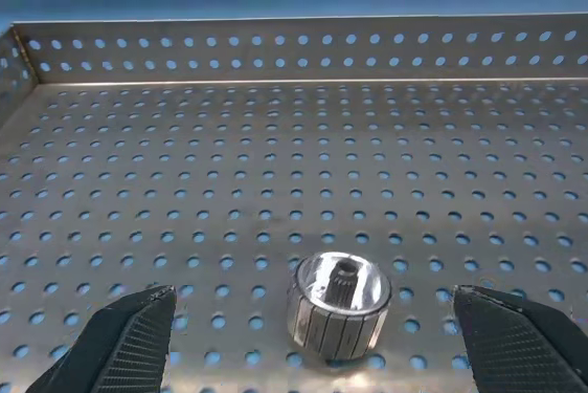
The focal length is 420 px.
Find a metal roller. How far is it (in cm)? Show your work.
Pixel: (339, 290)
Opposite edges: (289, 294), (385, 318)
Size in pixels = sqrt((385 - 289)^2 + (318 - 294)^2) = 99 px
True size: about 4.0 cm
Distance from the camera = focal length * true size / size in pixels = 420 * 4.0 / 99 = 17.0 cm
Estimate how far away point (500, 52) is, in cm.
28.9
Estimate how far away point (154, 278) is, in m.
0.20
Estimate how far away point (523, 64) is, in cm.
29.3
